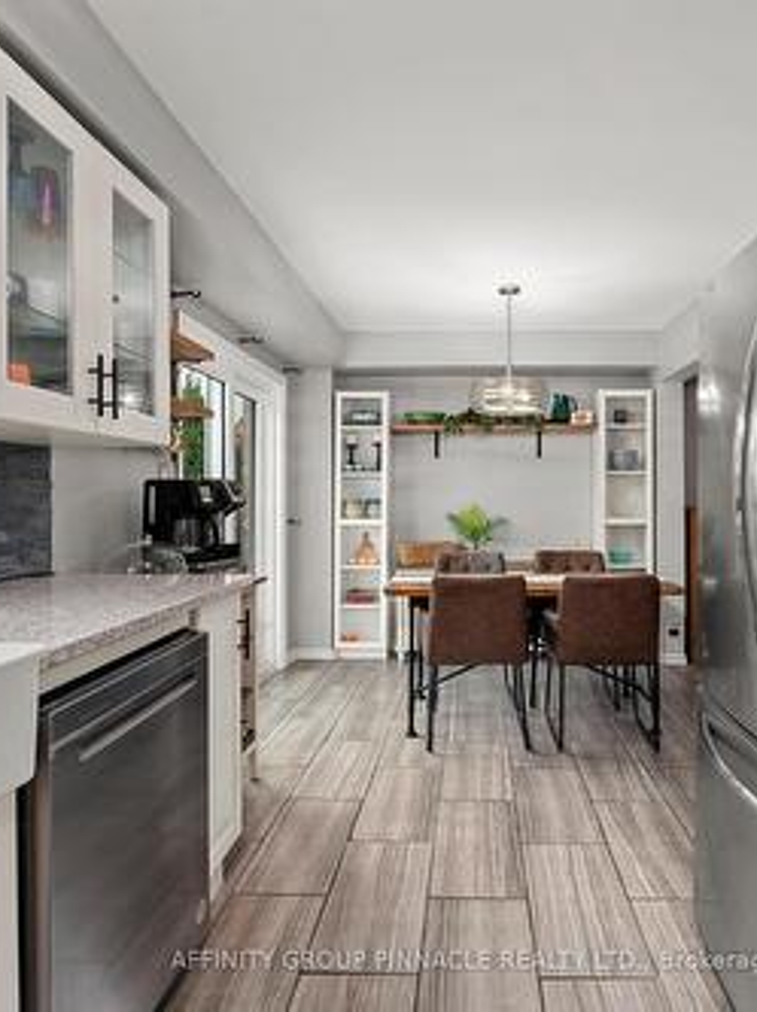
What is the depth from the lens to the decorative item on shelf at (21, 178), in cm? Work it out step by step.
Edge pixels: (21, 128), (21, 213)
Real size parallel to the image plane ≈ 18.8 cm
Size in pixels = 213 - 128 = 85 px
Focal length ≈ 720 px
Distance = focal length * real size / size in pixels = 720 * 18.8 / 85 = 159.2 cm
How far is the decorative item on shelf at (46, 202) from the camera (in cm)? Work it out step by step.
Edge pixels: (45, 165), (48, 230)
Real size parallel to the image plane ≈ 15.2 cm
Size in pixels = sqrt((48 - 45)^2 + (230 - 165)^2) = 65 px
Distance = focal length * real size / size in pixels = 720 * 15.2 / 65 = 168.4 cm
